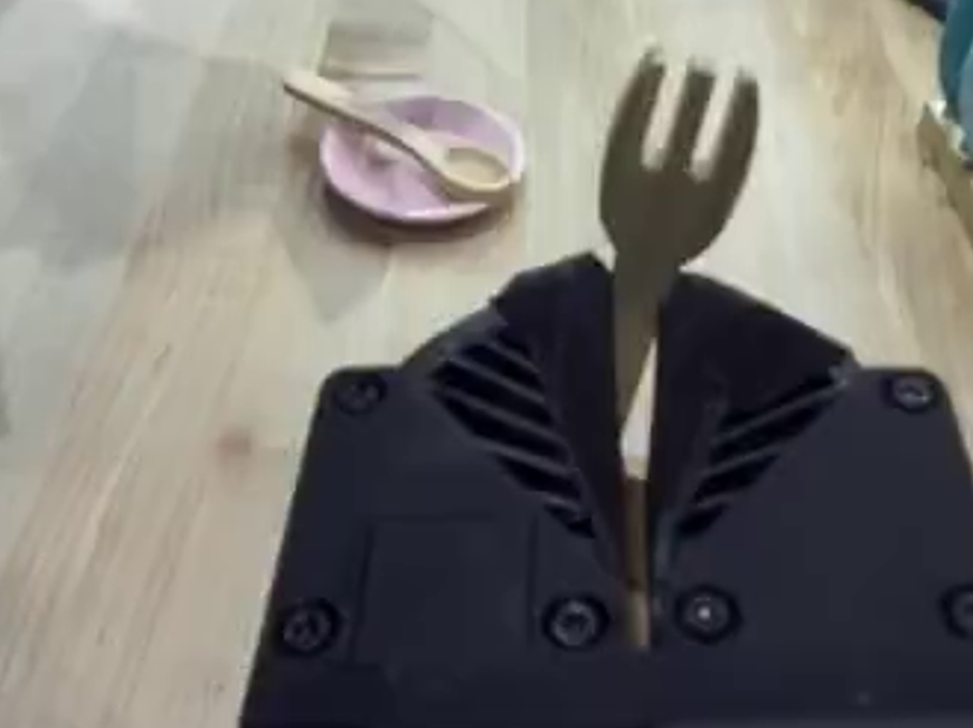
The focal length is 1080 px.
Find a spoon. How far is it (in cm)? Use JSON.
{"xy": [468, 170], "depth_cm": 43.7}
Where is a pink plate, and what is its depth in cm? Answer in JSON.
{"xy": [374, 176], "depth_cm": 42.6}
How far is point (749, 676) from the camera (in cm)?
10.3
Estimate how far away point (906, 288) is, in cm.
42.3
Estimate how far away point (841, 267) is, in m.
0.428
